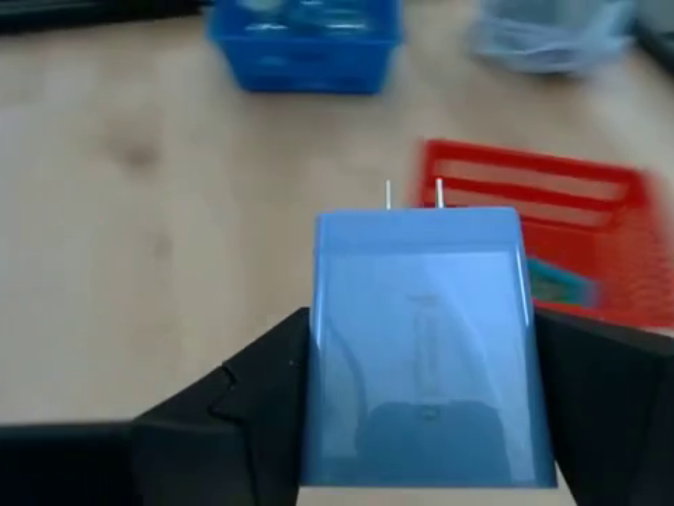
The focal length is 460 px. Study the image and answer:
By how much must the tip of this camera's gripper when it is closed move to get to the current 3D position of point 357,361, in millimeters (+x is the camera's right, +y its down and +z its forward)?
(-16, 3, -20)

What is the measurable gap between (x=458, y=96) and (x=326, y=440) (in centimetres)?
38.4

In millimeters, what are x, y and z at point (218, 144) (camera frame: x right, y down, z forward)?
(-94, -87, 373)

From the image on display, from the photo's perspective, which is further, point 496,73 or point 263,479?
point 496,73

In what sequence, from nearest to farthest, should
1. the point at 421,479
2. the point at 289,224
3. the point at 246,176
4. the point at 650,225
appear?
the point at 421,479 → the point at 650,225 → the point at 289,224 → the point at 246,176

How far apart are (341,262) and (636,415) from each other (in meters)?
0.059

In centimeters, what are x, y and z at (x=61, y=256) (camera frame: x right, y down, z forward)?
(-18.1, 0.2, 31.6)

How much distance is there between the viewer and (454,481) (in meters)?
0.078

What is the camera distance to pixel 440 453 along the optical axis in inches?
3.16

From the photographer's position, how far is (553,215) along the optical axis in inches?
12.34

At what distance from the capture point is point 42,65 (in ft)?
1.421

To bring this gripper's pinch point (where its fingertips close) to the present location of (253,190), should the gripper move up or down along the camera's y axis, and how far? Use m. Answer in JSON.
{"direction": "up", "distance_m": 0.064}

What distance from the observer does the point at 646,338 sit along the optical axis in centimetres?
6.8

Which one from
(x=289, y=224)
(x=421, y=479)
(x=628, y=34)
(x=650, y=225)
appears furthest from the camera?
(x=628, y=34)

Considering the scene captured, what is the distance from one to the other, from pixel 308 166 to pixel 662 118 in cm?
32.1

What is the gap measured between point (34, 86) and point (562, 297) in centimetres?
45.9

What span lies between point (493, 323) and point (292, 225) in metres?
0.249

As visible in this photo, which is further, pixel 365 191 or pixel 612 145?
pixel 612 145

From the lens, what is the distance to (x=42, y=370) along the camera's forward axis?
273 mm

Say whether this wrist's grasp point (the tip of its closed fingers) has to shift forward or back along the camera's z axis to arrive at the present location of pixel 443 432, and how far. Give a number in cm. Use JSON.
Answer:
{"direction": "back", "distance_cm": 2.7}

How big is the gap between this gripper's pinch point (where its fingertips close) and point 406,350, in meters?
0.021

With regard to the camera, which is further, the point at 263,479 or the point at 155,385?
the point at 155,385

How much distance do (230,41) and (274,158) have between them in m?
0.095

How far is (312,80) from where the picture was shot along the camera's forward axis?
1.291ft

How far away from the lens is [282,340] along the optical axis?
86mm

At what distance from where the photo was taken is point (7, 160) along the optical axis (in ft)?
1.201

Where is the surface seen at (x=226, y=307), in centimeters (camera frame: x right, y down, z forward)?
(-6.8, 3.4, 29.3)
